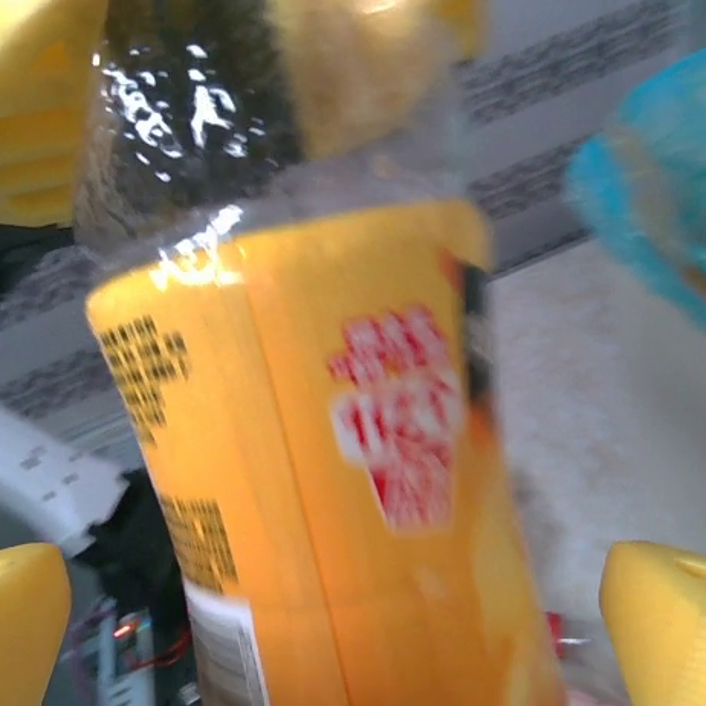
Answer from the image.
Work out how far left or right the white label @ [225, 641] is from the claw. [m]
left: 0.015 meters
